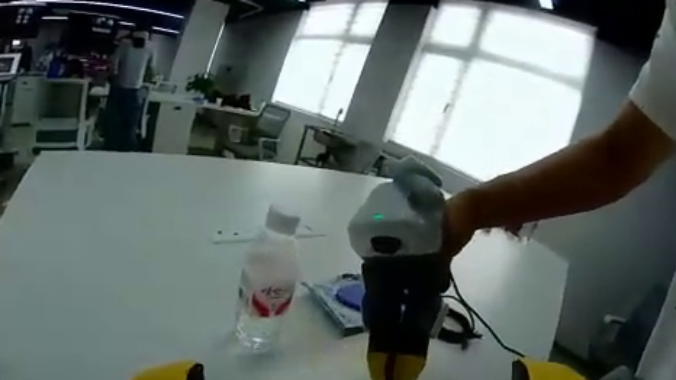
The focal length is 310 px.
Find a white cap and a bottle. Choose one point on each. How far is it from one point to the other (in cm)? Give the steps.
White cap: pixel (280, 221), depth ~ 28.1 cm
Bottle: pixel (270, 267), depth ~ 28.9 cm
Difference in the image plane ~ 4.7 cm
Depth difference = 28.9 - 28.1 = 0.8 cm
Straight-line distance = sqrt(difference in the image plane**2 + depth difference**2) = sqrt(4.7**2 + 0.8**2) = 4.8 cm
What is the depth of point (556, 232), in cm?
212.1
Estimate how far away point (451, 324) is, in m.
0.535
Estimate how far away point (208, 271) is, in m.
0.434
